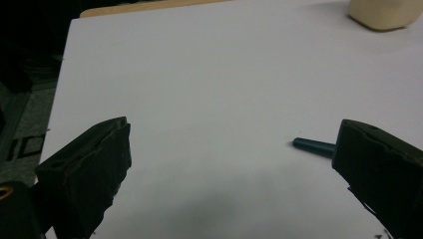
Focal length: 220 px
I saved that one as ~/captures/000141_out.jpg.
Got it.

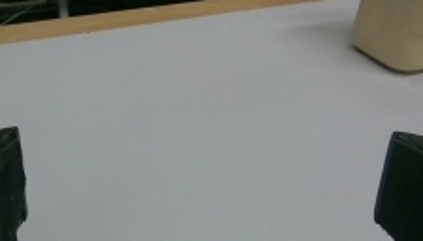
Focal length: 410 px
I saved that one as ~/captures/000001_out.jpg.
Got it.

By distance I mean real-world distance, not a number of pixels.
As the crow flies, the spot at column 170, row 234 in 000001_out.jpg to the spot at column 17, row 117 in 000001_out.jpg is 15.3 cm.
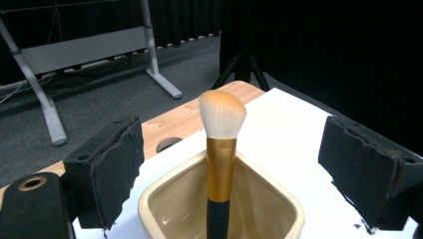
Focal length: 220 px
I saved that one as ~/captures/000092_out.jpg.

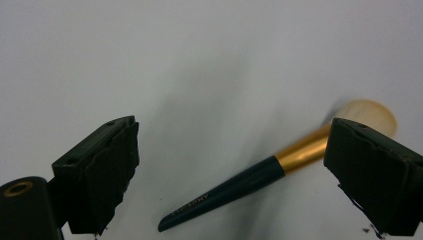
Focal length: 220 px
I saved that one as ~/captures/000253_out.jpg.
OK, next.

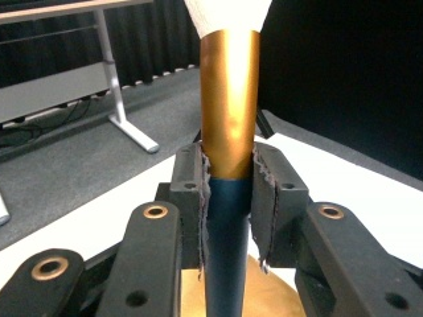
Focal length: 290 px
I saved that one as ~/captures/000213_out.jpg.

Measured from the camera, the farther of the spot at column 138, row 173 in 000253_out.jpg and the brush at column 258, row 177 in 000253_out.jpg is the spot at column 138, row 173 in 000253_out.jpg.
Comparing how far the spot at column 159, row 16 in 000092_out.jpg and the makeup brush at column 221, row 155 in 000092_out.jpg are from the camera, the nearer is the makeup brush at column 221, row 155 in 000092_out.jpg.
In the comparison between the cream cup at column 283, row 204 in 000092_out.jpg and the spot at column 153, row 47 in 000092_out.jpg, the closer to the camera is the cream cup at column 283, row 204 in 000092_out.jpg.
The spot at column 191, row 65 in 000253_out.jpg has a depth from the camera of 19.0 cm.
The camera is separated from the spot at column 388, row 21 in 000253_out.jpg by 17.2 cm.
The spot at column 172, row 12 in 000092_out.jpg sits 202.4 cm from the camera.
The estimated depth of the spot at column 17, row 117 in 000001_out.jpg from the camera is 29.0 cm.
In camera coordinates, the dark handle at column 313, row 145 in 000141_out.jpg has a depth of 18.2 cm.
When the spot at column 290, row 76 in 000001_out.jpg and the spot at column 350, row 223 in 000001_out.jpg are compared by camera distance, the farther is the spot at column 290, row 76 in 000001_out.jpg.
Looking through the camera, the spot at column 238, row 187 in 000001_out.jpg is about 26.1 cm away.
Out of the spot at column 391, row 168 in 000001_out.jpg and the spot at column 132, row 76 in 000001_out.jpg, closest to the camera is the spot at column 391, row 168 in 000001_out.jpg.
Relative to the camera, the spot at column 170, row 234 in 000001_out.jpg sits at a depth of 22.4 cm.
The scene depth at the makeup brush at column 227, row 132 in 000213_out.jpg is 9.3 cm.
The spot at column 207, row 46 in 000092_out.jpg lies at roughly 226.6 cm from the camera.
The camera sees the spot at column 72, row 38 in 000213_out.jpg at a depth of 167.3 cm.
